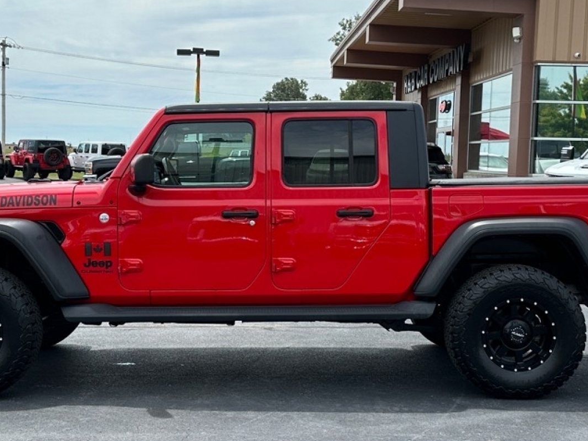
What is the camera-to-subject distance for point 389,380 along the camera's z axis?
256 inches

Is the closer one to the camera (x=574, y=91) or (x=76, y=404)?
(x=76, y=404)

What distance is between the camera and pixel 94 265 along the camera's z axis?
19.3 feet

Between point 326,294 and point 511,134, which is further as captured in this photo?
point 511,134

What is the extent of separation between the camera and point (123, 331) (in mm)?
8273

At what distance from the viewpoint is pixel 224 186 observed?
5939 millimetres

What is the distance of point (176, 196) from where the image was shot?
5909mm

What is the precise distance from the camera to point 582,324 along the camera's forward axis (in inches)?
233

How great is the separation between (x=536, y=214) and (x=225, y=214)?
2011 mm

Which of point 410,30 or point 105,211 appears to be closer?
point 105,211

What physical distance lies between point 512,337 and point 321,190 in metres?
1.56

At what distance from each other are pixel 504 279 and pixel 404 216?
77cm

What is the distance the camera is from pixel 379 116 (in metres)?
6.07

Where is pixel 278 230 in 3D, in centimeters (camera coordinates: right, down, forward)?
(-10, 6, 587)

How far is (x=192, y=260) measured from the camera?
5.87 metres

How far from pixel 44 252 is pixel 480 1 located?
1795cm

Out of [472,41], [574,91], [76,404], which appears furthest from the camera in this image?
[472,41]

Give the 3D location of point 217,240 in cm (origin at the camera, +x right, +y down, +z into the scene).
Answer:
(-49, 13, 586)

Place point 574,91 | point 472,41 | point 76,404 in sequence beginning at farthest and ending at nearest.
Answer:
point 472,41 > point 574,91 > point 76,404

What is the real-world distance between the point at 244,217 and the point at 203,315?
692 mm

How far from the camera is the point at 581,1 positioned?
21.5 metres

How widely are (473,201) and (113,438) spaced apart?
267 centimetres

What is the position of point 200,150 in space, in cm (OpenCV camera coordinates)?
(-61, -46, 601)
